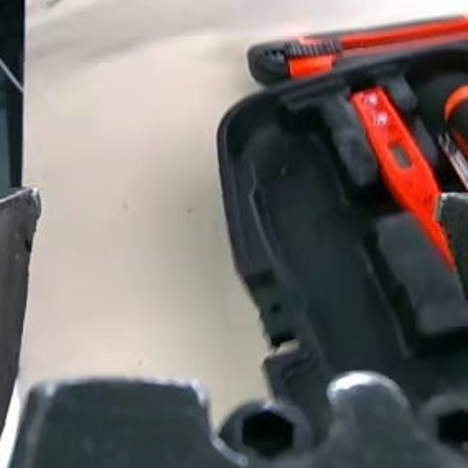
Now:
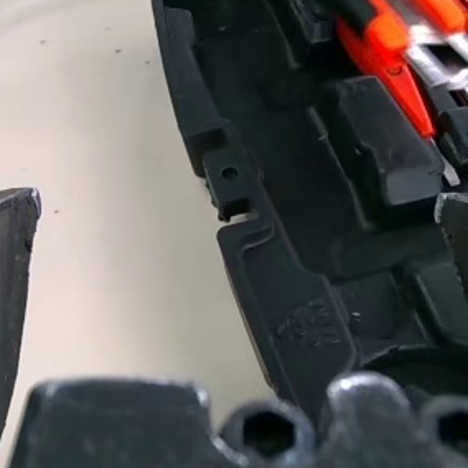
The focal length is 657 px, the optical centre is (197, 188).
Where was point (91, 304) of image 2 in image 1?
hidden
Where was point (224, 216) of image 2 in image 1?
[273, 346]
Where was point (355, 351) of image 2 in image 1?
out of view
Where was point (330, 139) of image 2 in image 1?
[375, 272]
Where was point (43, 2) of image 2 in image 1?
[130, 156]
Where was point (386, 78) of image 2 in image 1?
[422, 215]
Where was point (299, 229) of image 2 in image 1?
[344, 357]
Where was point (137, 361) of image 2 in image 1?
out of view
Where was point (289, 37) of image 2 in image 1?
[338, 179]
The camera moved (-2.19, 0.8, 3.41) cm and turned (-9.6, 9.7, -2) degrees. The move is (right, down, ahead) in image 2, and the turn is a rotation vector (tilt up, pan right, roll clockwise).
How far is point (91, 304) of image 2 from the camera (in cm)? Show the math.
Same point in image 1: hidden, so can't triangulate
Estimated depth ≈ 20.8 cm
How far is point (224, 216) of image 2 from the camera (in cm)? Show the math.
Same point in image 1: (273, 346)
Lens distortion: small
With the camera's turn undone = (273, 346) rotated by (9.6, -9.7, 2) degrees = (157, 233)
Parallax in x = 157 - 224 = -67 px
Pixels from centre = 157 - 197 = -40 px
Depth = (focal length × move right - pixels from centre × move ahead) / parallax = (657 × (-2.19) - (-40) × 3.41) / (-67) = (-1438.83 - (-136.4)) / (-67) = -1302.43 / (-67) = 19.4 cm
